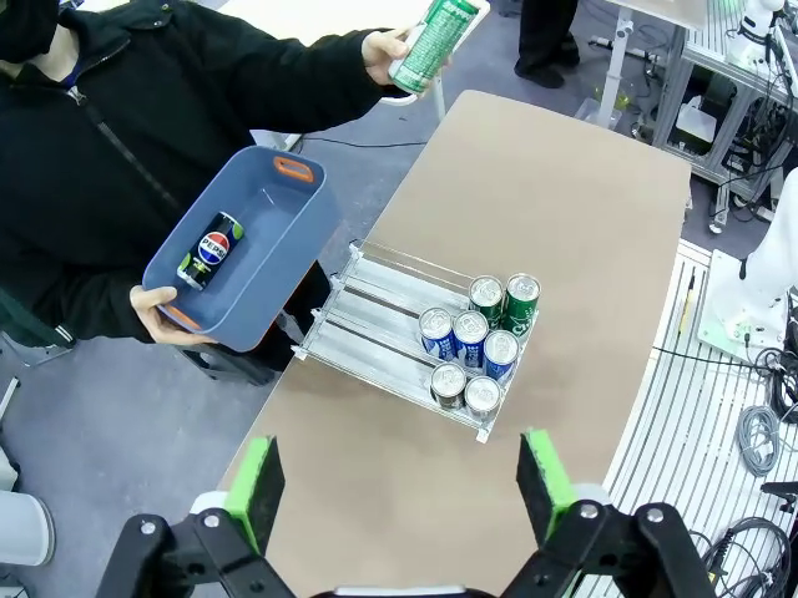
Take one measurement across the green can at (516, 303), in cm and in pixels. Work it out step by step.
Real size ≈ 5.1 cm
Edge pixels: (504, 301), (537, 308)
Apparent size = √((537 - 504)² + (308 - 301)²) = 34 px
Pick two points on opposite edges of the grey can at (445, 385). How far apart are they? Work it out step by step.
Real size ≈ 4.9 cm
Edge pixels: (430, 383), (463, 388)
Apparent size = √((463 - 430)² + (388 - 383)²) = 33 px
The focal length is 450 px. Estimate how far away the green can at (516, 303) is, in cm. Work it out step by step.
Distance from the camera = focal length · real size / apparent size = 450 · 5.1 / 34 = 67.5 cm
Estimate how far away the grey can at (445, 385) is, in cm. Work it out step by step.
Distance from the camera = focal length · real size / apparent size = 450 · 4.9 / 33 = 66.8 cm
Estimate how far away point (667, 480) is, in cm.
73.4
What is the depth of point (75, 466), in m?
1.72
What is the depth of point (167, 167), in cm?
62.4
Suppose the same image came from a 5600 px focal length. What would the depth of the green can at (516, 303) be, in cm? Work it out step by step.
Distance from the camera = focal length · real size / apparent size = 5600 · 5.1 / 34 = 840.0 cm
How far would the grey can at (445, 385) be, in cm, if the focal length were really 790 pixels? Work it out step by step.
Distance from the camera = focal length · real size / apparent size = 790 · 4.9 / 33 = 117.3 cm
